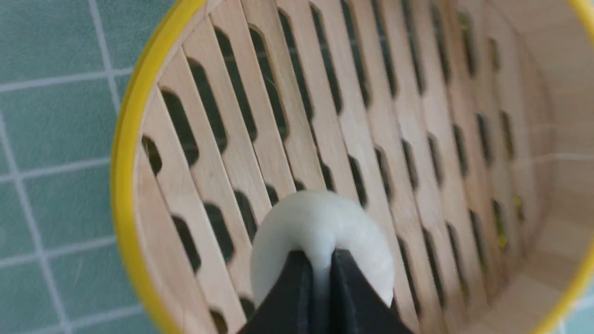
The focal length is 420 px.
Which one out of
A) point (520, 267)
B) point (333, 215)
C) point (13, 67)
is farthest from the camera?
point (520, 267)

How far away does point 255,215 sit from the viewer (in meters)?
0.210

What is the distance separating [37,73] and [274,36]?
0.114m

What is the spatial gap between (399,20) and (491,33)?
0.052m

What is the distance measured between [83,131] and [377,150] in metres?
0.150

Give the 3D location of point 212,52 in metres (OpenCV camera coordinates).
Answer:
(-0.041, -0.056, 0.196)

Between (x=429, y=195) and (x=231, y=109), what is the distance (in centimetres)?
11.7

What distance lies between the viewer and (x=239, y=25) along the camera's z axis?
195 millimetres

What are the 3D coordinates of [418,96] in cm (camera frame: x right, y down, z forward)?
(6.4, -4.1, 22.5)

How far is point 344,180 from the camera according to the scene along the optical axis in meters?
0.220

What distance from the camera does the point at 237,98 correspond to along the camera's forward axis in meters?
0.205

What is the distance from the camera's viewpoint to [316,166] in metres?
0.216

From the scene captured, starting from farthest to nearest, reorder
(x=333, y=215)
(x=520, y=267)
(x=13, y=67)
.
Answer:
(x=520, y=267) → (x=13, y=67) → (x=333, y=215)

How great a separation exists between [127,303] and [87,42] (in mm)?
135

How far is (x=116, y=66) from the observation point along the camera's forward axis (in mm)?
209

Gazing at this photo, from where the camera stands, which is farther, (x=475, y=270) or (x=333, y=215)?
(x=475, y=270)

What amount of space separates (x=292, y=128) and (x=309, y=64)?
0.106 ft

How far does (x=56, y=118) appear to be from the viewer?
20.5 centimetres

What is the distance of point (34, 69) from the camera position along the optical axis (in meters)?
0.199

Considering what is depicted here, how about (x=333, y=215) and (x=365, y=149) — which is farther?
(x=365, y=149)

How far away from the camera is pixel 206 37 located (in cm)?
19.3

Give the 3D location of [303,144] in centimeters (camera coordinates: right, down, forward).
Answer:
(0.2, -1.4, 21.3)

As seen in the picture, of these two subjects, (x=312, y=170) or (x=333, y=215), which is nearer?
(x=333, y=215)
